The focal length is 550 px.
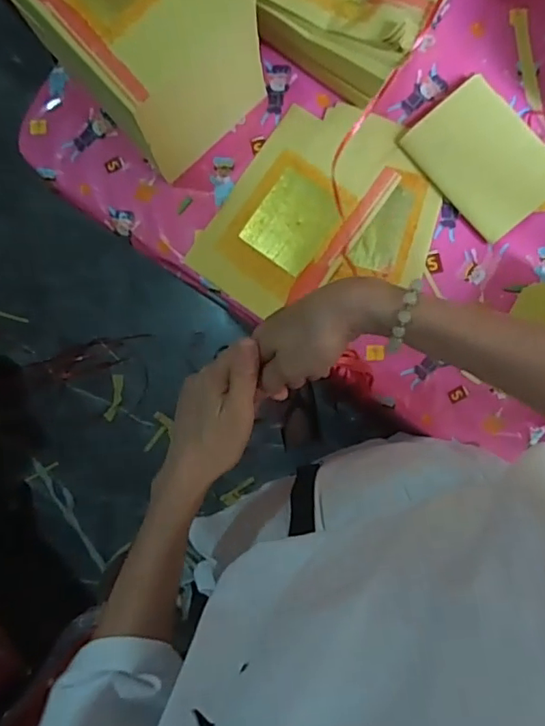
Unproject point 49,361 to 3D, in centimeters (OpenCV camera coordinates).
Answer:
(-57.1, -0.1, 143.8)

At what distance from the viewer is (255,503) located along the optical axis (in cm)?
57.6

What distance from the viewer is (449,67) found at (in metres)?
0.645

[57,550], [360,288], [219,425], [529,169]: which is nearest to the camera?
[360,288]

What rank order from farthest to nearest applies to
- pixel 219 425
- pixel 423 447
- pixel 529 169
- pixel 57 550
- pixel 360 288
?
pixel 57 550 > pixel 529 169 > pixel 423 447 > pixel 219 425 > pixel 360 288

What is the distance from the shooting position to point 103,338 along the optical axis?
1473 millimetres

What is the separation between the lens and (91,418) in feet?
4.710

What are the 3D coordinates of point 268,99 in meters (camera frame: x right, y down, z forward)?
(-0.003, -0.314, 0.667)

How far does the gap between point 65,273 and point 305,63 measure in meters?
1.047

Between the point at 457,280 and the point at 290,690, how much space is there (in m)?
0.513

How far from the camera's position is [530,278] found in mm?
621

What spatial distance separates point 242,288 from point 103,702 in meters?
0.445

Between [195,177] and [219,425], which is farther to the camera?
[195,177]

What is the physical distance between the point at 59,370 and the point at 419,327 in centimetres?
125.8

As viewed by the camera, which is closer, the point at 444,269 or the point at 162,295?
the point at 444,269

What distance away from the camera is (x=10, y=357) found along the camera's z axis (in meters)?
1.437

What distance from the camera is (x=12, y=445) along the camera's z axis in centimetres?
146.2

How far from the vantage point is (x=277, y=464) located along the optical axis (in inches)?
53.30

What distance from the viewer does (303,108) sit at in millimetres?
659

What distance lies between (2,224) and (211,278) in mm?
1092

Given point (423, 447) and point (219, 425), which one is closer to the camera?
point (219, 425)

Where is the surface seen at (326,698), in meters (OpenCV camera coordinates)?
(0.021, 0.132, 0.211)

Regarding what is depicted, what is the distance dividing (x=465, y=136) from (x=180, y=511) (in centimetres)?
51.2
